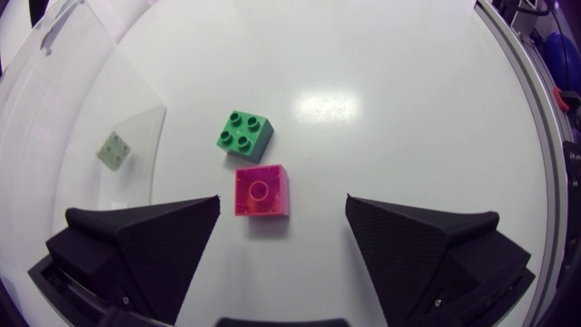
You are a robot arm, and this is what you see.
> will need to grip the green brick located at (247, 133), how wide is it
[cm] Leave out the unit.
4
